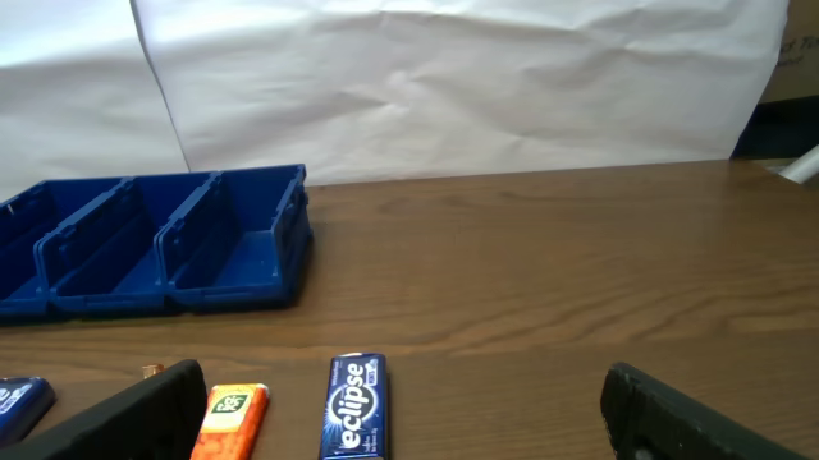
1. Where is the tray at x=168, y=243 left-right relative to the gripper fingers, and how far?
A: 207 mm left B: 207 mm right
A
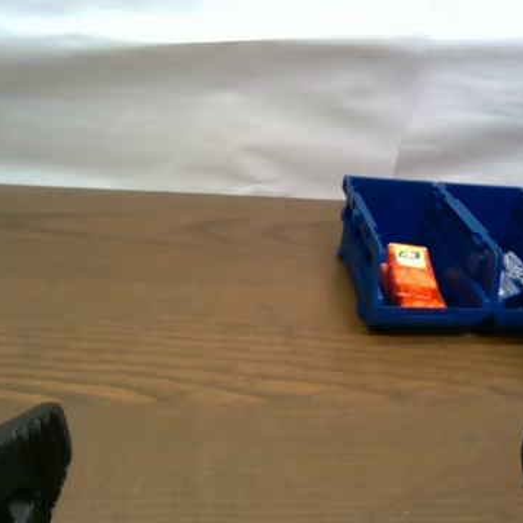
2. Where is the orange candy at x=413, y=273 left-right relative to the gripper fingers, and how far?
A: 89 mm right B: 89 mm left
A
